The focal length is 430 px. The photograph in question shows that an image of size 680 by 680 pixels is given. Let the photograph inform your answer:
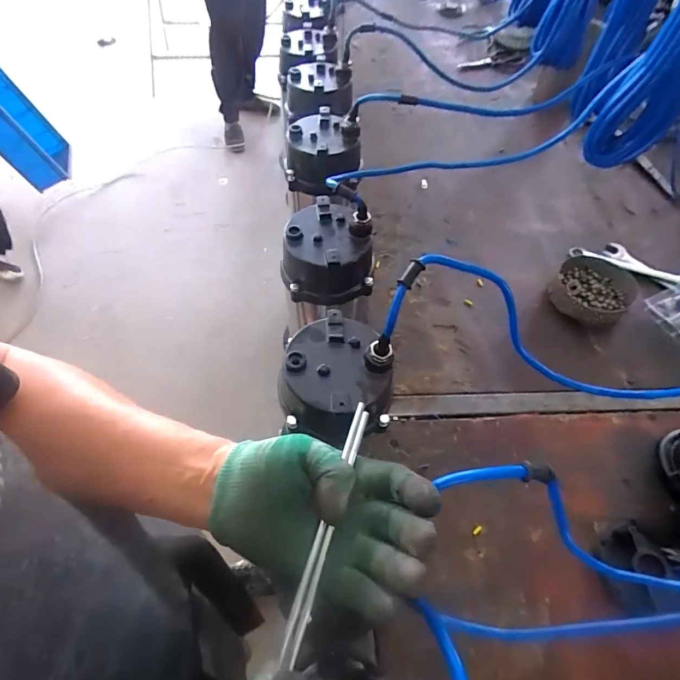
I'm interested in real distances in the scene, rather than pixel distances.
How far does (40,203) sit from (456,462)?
217.0 centimetres

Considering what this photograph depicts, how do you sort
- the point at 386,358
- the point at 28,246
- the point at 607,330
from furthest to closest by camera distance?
the point at 28,246, the point at 607,330, the point at 386,358

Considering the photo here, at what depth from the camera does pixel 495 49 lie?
1.201m

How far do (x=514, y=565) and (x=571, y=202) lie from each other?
2.268ft

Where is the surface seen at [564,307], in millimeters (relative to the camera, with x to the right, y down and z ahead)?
(394, -56, 788)

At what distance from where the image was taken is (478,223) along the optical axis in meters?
0.862

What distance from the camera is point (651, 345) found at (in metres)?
0.754

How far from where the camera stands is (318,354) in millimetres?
439

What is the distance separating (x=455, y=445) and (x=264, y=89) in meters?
2.298

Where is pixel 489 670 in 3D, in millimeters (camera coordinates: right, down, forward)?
(179, 398, 515)

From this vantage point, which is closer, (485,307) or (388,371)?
(388,371)

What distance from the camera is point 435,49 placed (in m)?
1.155

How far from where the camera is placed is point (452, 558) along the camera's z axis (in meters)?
0.570

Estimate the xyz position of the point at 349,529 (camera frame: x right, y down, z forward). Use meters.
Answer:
(0.006, 0.129, 0.290)

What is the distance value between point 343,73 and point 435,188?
13.56 inches

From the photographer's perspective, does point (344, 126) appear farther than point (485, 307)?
No

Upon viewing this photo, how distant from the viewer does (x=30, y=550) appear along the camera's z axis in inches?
7.32

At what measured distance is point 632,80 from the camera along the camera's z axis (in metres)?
0.506

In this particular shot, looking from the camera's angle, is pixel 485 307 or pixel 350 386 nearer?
pixel 350 386

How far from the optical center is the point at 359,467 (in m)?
0.309

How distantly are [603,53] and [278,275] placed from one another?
1474mm

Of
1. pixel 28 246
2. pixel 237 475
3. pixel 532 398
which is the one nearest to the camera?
pixel 237 475

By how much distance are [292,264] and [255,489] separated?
320mm
